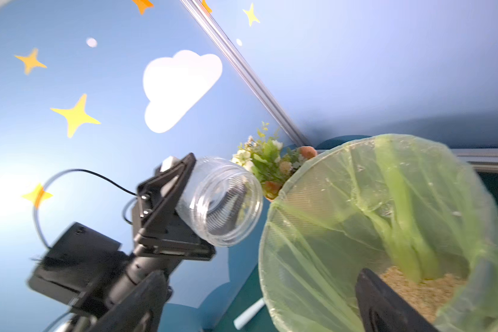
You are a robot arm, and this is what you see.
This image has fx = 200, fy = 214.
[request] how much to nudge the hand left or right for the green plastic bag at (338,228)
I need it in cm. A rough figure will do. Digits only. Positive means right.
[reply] +16
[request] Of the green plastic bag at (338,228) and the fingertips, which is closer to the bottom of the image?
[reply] the fingertips
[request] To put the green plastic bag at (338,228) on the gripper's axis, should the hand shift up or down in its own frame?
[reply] down
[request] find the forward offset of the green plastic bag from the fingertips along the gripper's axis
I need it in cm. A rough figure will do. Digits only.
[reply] 24
